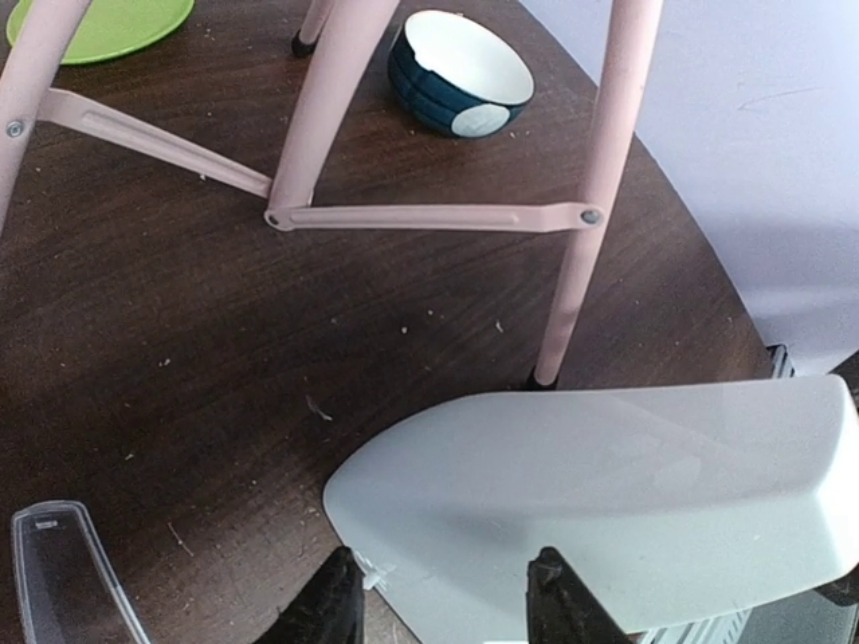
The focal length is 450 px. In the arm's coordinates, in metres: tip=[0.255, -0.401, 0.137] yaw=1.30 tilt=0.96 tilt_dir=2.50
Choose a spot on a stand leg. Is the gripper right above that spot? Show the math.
Stand leg: pixel (634, 26)
Going straight down, the gripper lands at: (324, 547)
Offset right in the image ≈ 0.016 m
Offset up in the image ≈ 0.120 m
Image right, in the arm's axes = (cos(yaw), sin(yaw)) = (cos(1.30), sin(1.30)) = (0.267, 0.964)
Image up, in the arm's axes = (-sin(yaw), cos(yaw)) = (-0.964, 0.267)
Move = offset right × image right + offset up × image up = 0.016 × (0.267, 0.964) + 0.120 × (-0.964, 0.267) = (-0.111, 0.047) m
Goal = tip + move = (0.255, -0.401) + (-0.111, 0.047) = (0.144, -0.354) m
Length of the move = √((-0.111)² + 0.047²) = 0.121 m
Lined up (within 0.02 m)? 0.121 ≥ 0.02, so no
